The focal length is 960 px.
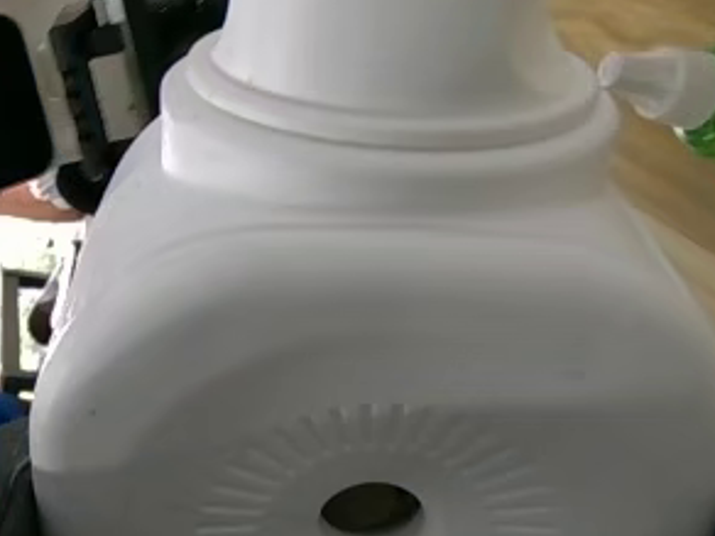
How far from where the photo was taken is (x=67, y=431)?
70mm

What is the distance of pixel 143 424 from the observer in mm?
70

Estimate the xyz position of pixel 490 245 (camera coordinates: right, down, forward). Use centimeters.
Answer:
(0.9, -0.1, 6.9)

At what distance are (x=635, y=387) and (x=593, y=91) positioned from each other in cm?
2.4

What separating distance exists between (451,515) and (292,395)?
0.018m

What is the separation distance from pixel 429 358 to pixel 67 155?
17.1 cm

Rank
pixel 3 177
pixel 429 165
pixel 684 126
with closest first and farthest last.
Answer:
pixel 429 165
pixel 3 177
pixel 684 126

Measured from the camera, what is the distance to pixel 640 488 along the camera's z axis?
0.077 metres

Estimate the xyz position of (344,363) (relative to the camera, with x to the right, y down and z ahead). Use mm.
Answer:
(-1, 7, 70)

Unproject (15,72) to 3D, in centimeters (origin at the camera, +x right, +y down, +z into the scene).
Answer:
(-7.6, -4.4, 21.1)

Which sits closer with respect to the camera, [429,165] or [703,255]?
[429,165]

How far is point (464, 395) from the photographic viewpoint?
7.2 centimetres

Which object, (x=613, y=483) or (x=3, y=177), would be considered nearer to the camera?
(x=613, y=483)

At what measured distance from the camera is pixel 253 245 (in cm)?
6.7

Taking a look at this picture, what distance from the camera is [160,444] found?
71 mm

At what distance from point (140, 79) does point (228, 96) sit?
0.156m

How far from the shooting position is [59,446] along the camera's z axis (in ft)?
0.232

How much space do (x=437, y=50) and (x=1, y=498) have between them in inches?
1.89

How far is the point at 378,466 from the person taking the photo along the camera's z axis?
76 millimetres

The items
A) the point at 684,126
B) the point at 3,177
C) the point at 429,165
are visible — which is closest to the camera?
the point at 429,165

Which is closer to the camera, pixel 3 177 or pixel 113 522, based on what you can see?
pixel 113 522

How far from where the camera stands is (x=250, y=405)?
7.1 centimetres

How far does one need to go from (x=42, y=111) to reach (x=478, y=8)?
0.559 feet
